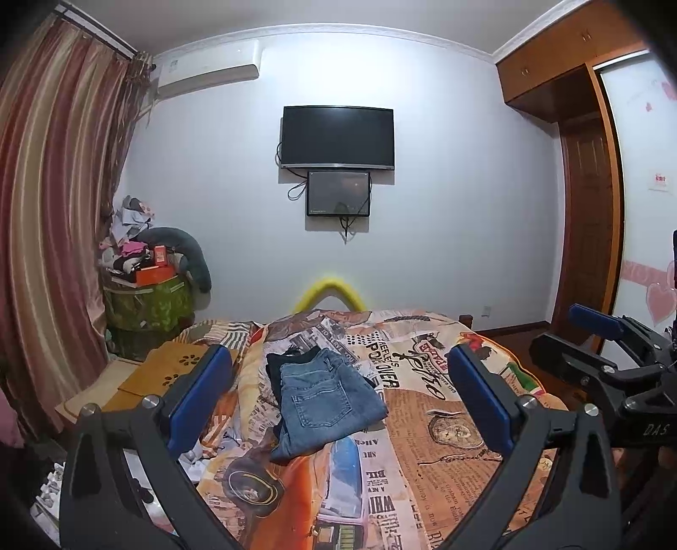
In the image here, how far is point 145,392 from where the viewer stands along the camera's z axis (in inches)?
20.98

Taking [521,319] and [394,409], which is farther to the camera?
[521,319]

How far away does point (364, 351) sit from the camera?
0.836m

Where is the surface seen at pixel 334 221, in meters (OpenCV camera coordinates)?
(-0.035, -0.334, 1.656)

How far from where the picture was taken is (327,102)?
1.483 metres

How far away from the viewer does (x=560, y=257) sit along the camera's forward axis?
1.801m

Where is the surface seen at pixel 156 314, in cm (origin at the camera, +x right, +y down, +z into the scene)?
(-106.5, 24.2, 123.3)

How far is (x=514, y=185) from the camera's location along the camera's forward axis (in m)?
1.681

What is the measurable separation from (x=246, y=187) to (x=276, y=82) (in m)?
0.805

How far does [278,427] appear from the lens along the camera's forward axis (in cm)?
48.8

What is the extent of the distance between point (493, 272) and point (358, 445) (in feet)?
6.199

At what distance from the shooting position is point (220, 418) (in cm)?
56.0

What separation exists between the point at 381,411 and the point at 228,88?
2.062m

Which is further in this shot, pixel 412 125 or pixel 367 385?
pixel 412 125

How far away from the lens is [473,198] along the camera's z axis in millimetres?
1684

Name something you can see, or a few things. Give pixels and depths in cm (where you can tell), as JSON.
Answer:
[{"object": "striped curtain", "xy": [55, 212]}, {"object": "dark garment", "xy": [282, 360], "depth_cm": 69.8}, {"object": "TV", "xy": [339, 138], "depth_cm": 148.2}, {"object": "printed bedspread", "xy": [444, 427], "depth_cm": 44.8}, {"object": "wooden wardrobe", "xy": [588, 212]}]

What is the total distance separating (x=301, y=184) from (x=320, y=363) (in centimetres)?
125.8

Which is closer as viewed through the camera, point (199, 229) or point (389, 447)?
point (389, 447)
